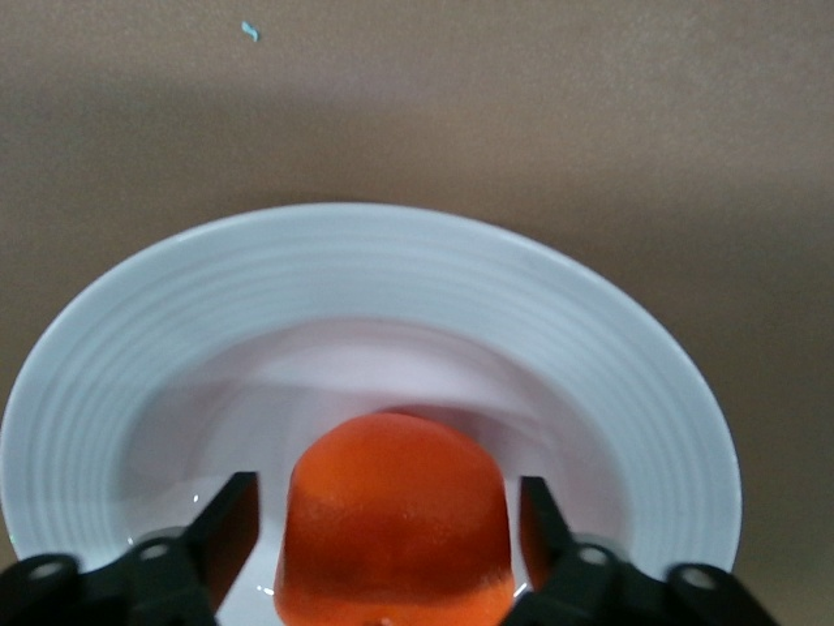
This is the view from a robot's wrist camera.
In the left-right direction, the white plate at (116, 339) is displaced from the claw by 7 cm left.
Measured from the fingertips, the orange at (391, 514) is 4 cm away.
